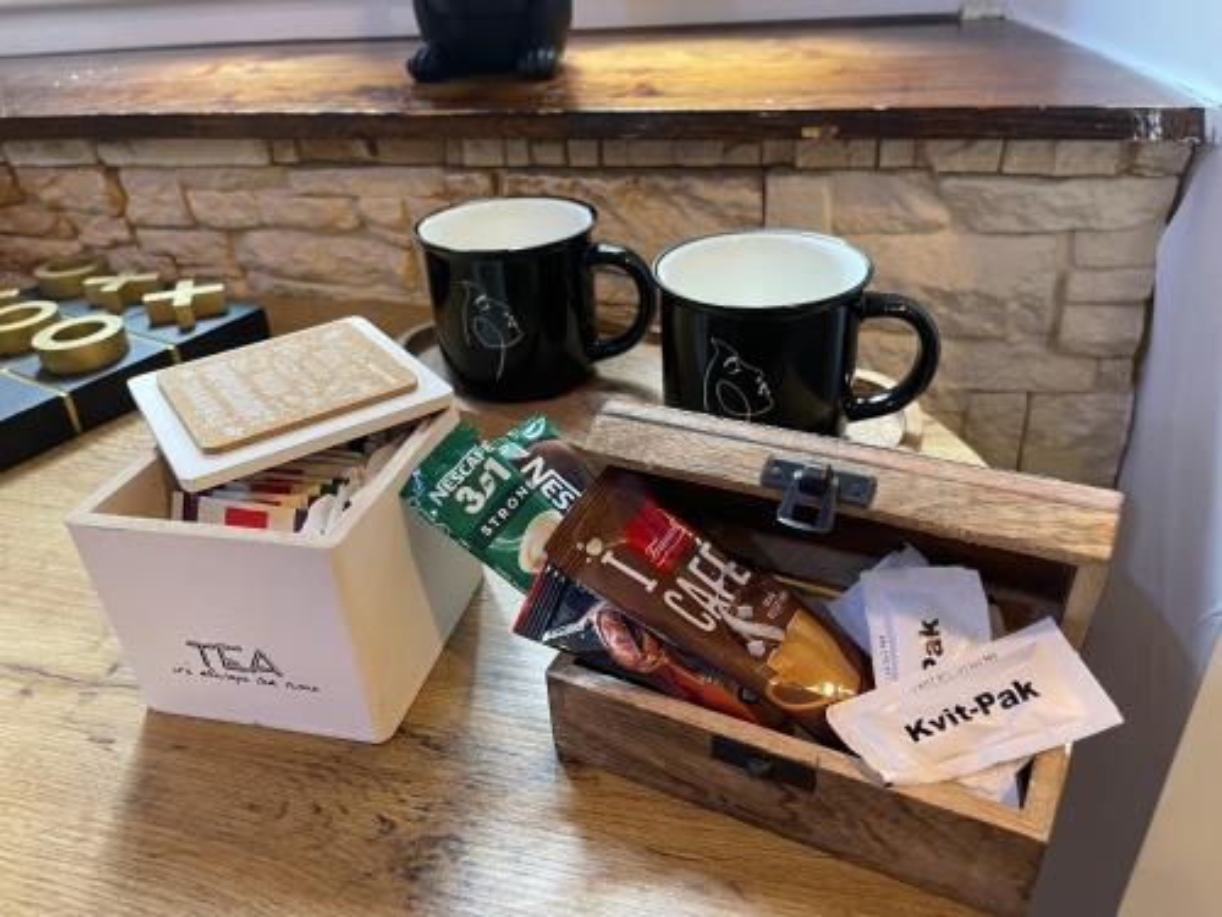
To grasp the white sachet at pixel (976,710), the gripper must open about 3.4 cm.
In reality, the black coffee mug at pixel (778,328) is 7.3 cm wide.
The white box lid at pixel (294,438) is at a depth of 48.3 cm.
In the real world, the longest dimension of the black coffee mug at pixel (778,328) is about 10.6 cm.
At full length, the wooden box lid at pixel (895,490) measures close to 15.8 cm.
